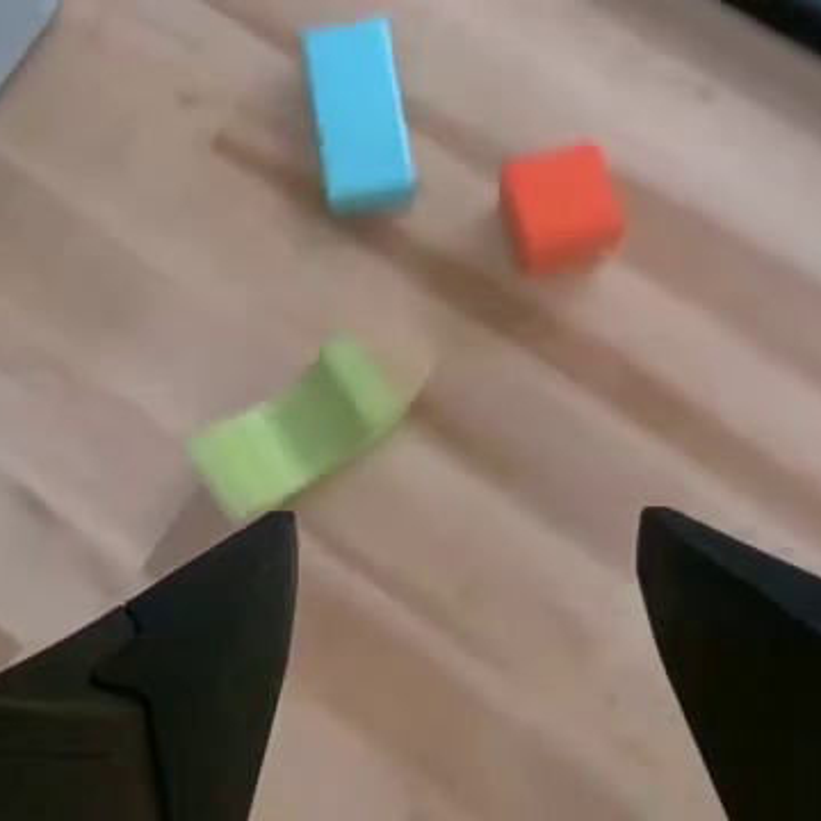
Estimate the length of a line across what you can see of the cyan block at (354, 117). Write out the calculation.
Physical span ≈ 2.8 cm
Edges: (319, 123), (402, 110)
Span in the image = √((402 - 319)² + (123 - 110)²) = 84 px
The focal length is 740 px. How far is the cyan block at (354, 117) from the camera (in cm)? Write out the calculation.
Depth = focal length · physical span / span in the image = 740 · 2.8 / 84 = 24.7 cm
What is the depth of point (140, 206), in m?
0.265
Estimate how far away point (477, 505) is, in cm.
24.6
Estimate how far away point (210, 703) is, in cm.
7.0
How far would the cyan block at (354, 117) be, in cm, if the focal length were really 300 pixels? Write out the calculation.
Depth = focal length · physical span / span in the image = 300 · 2.8 / 84 = 10.0 cm
